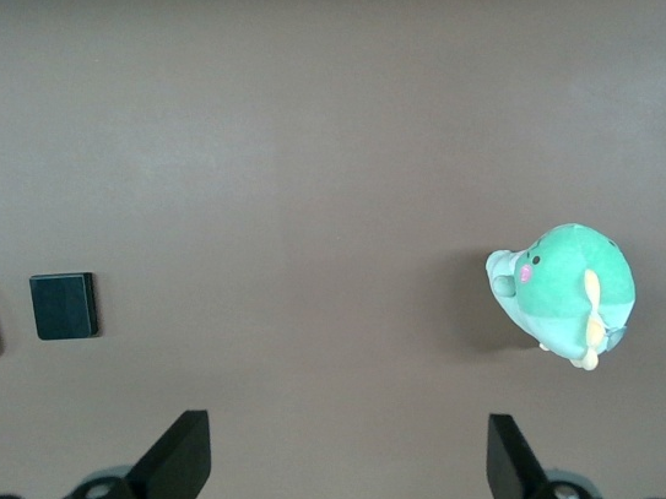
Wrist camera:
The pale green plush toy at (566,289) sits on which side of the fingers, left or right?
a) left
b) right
b
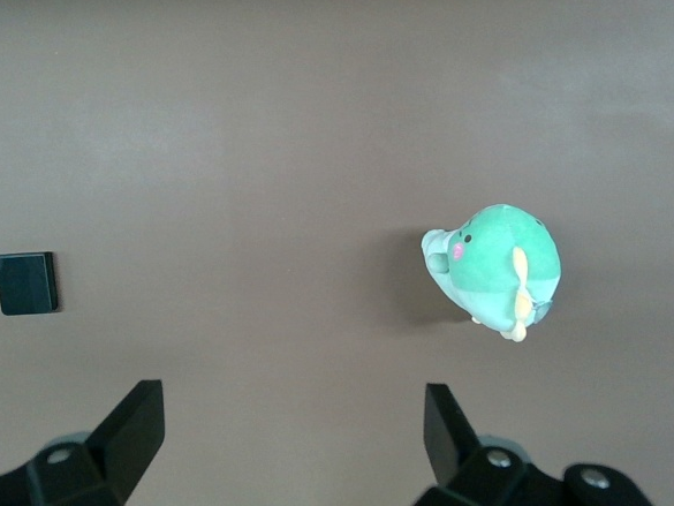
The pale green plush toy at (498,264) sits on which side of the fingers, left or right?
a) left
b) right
b
